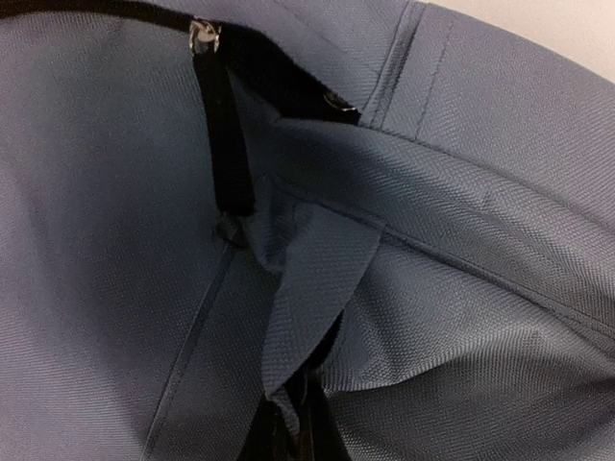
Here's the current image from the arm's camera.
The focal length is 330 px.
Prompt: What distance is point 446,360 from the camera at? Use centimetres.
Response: about 9.3 centimetres

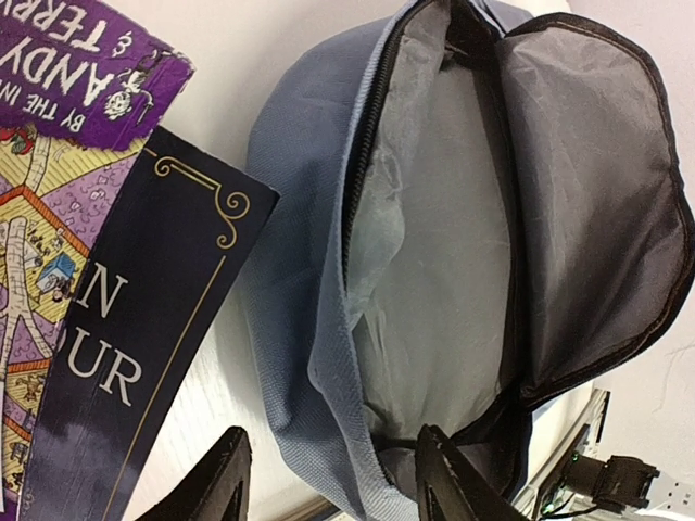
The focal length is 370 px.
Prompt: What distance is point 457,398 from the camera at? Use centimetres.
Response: about 21.1 centimetres

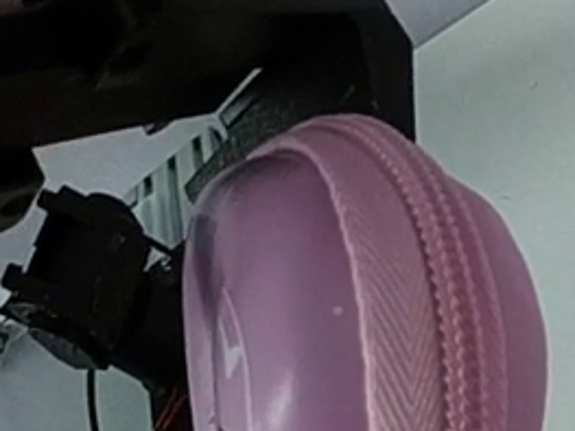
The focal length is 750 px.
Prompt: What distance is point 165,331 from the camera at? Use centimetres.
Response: about 45.6 centimetres

